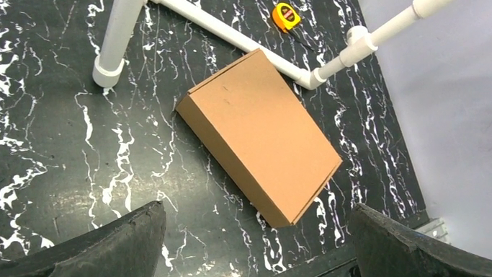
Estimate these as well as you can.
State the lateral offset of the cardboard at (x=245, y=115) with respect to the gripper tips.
Left by 2.4 centimeters.
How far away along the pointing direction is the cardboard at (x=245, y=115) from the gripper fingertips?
30.6 centimeters.
